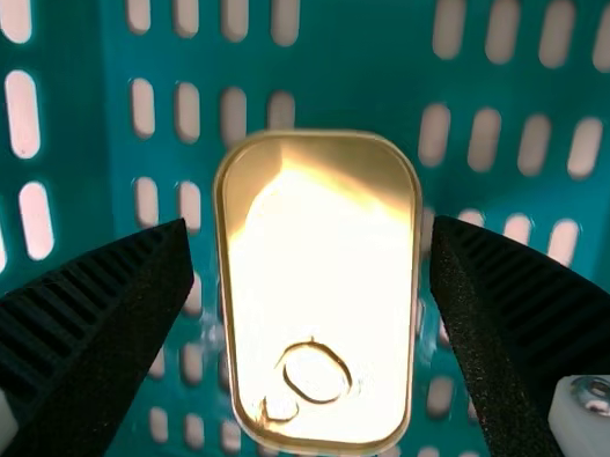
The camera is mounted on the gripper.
How much jaw opening does the can require?
6.0 centimeters
